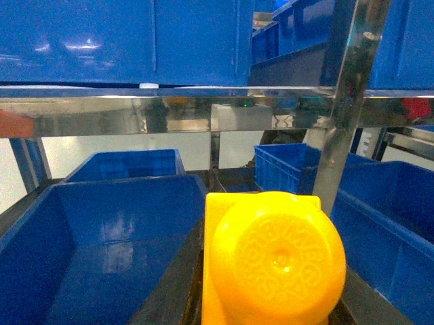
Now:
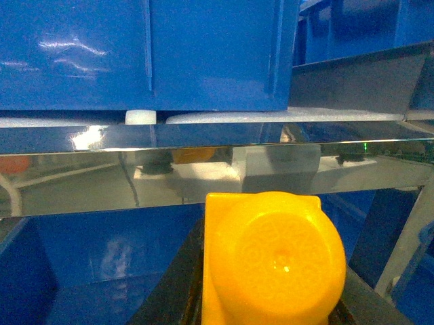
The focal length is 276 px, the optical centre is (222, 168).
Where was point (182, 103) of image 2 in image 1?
[175, 78]
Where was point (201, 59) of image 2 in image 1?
[187, 50]
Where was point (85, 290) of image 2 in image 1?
[98, 249]
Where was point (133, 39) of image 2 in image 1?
[144, 37]
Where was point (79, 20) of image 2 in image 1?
[110, 25]
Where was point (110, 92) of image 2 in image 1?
[129, 71]
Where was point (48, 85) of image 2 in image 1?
[90, 66]
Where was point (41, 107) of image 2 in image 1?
[85, 80]
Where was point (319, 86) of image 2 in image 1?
[280, 74]
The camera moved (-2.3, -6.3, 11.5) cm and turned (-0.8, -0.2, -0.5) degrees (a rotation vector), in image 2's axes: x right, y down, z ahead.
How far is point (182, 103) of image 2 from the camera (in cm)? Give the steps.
In image 1: (175, 78)
Lens distortion: small
Without the rotation = (175, 78) rotated by (0.8, 0.2, 0.5) degrees = (177, 73)
Shift in y = 73 - 103 = -30 px
Pixels from centre = 73 - 168 = -95 px
Depth = (focal length × move down - pixels from centre × move ahead) / shift = (276 × (-6.3) - (-95) × 11.5) / (-30) = (-1738.8 - (-1092.5)) / (-30) = -646.3 / (-30) = 21.5 cm
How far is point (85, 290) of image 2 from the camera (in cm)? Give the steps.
In image 1: (98, 249)
Lens distortion: small
Without the rotation = (98, 249) rotated by (0.8, 0.2, 0.5) degrees = (99, 244)
Shift in y = 244 - 290 = -46 px
Pixels from centre = 244 - 168 = 76 px
Depth = (focal length × move down - pixels from centre × move ahead) / shift = (276 × (-6.3) - 76 × 11.5) / (-46) = (-1738.8 - 874) / (-46) = -2612.8 / (-46) = 56.8 cm
